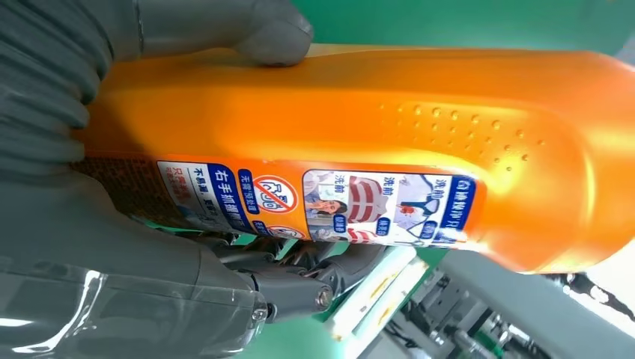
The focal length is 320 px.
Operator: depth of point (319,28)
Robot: 238 mm
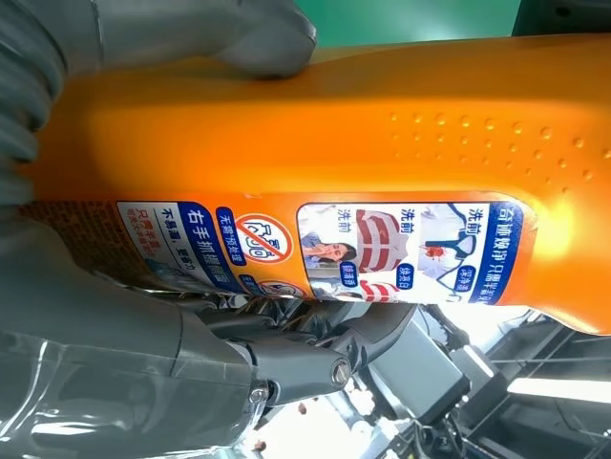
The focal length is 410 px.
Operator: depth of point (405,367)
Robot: 1442 mm
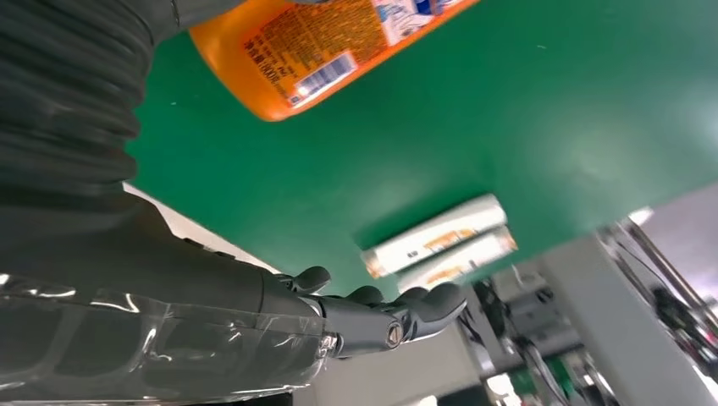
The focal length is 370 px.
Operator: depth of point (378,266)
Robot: 463 mm
